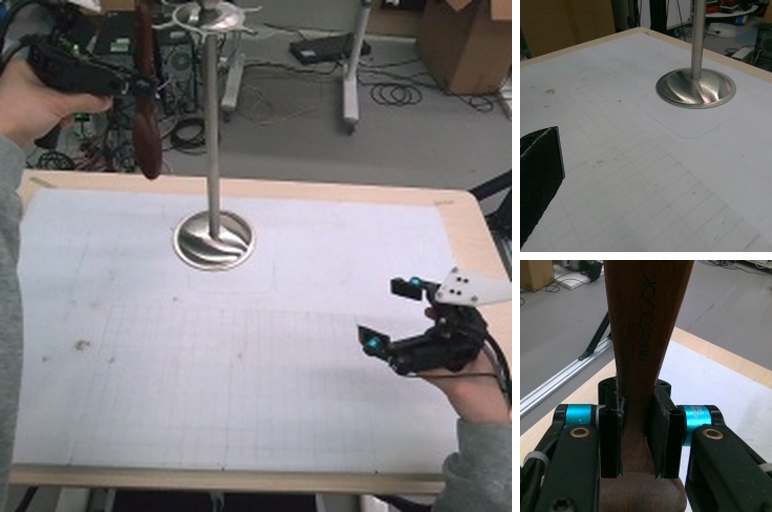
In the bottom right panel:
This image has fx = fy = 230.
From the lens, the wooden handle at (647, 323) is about 6.8 centimetres away.
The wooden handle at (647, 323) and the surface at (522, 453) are 41.6 centimetres apart.
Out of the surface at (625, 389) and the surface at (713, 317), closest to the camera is the surface at (625, 389).
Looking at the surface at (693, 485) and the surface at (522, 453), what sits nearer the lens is the surface at (693, 485).
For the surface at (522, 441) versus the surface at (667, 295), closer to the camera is the surface at (667, 295).
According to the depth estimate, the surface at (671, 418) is 7.9 centimetres from the camera.
